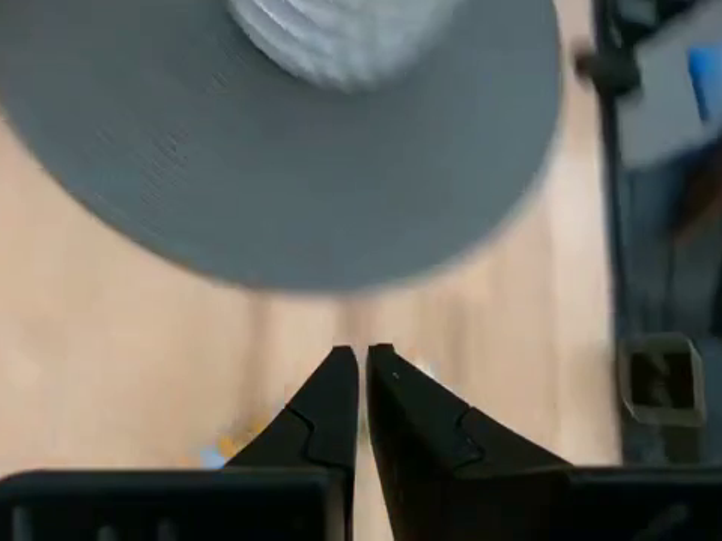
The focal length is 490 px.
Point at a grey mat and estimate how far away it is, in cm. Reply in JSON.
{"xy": [263, 166], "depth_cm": 27.1}
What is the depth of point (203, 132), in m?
0.266
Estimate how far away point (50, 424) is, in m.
0.221
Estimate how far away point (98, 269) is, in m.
0.239
